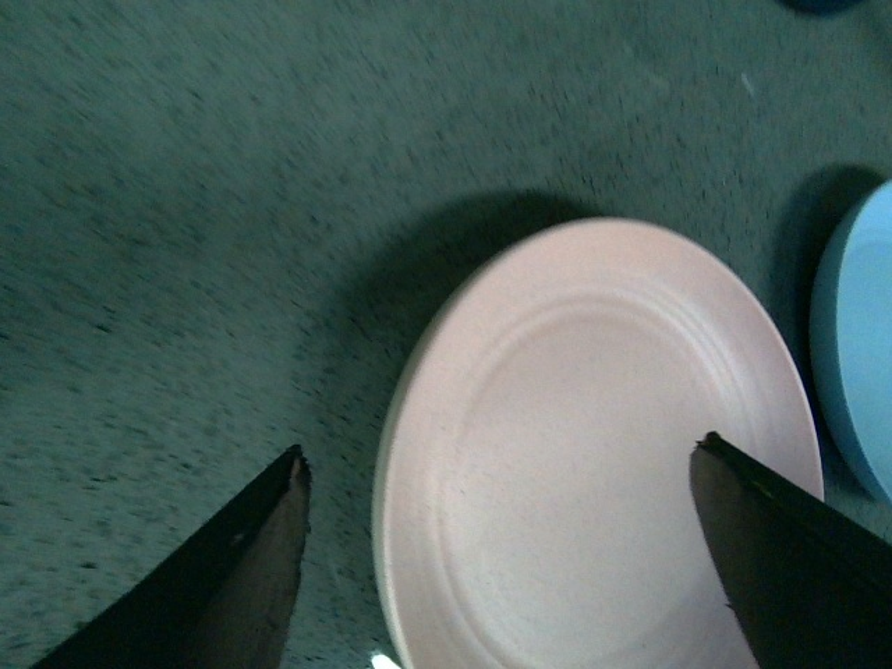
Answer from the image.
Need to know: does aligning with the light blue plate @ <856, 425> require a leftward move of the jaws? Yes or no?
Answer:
No.
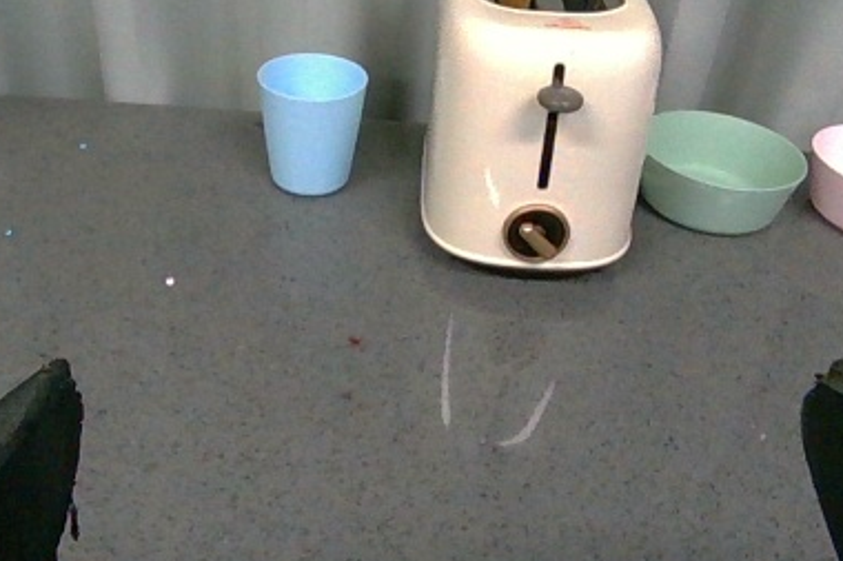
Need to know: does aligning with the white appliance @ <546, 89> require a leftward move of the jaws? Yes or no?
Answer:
No.
